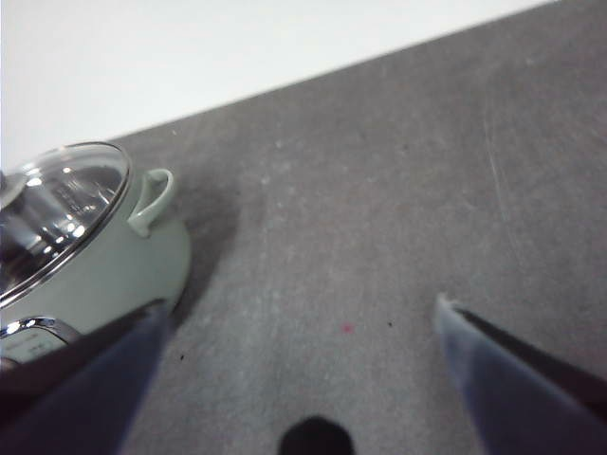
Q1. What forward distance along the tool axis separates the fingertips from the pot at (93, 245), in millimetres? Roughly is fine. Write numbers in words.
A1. one hundred ninety-nine millimetres

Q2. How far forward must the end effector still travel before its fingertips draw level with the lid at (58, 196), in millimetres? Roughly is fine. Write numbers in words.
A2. three hundred twenty-five millimetres

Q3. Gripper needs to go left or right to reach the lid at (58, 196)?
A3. left

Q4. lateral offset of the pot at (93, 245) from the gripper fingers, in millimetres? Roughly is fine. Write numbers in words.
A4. left one hundred seventy-three millimetres

